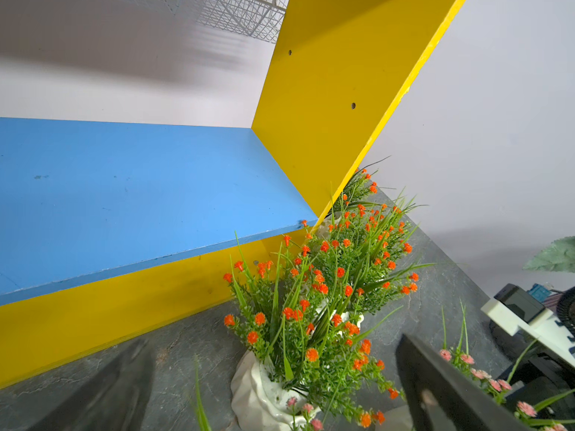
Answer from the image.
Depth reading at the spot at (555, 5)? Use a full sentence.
Measured from the camera, the spot at (555, 5) is 514 mm away.
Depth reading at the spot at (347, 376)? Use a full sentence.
Measured from the camera, the spot at (347, 376) is 216 mm away.
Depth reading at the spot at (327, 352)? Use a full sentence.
Measured from the camera, the spot at (327, 352) is 215 mm away.
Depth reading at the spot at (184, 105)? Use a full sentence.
Measured from the camera, the spot at (184, 105) is 515 mm away.
